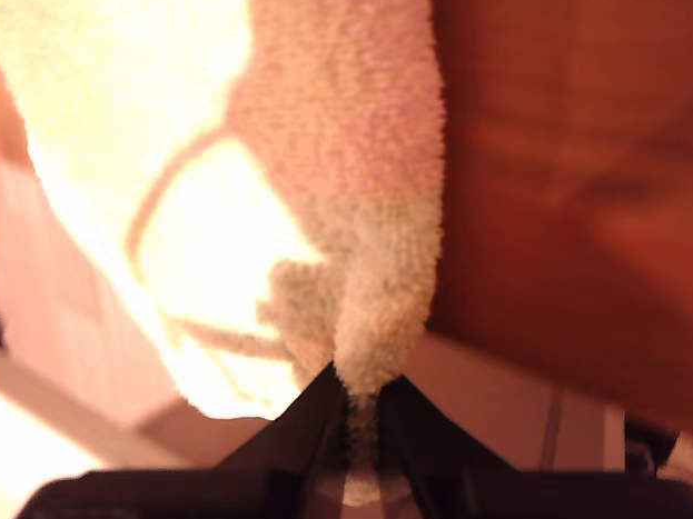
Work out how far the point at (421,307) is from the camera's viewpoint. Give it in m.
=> 0.111 meters
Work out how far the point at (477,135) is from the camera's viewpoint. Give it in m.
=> 0.096 meters
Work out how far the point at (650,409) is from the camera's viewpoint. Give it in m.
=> 0.099 meters
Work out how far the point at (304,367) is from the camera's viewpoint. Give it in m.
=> 0.137 meters
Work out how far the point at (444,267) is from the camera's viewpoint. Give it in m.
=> 0.111 meters
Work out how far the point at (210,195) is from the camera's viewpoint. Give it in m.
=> 0.131 meters
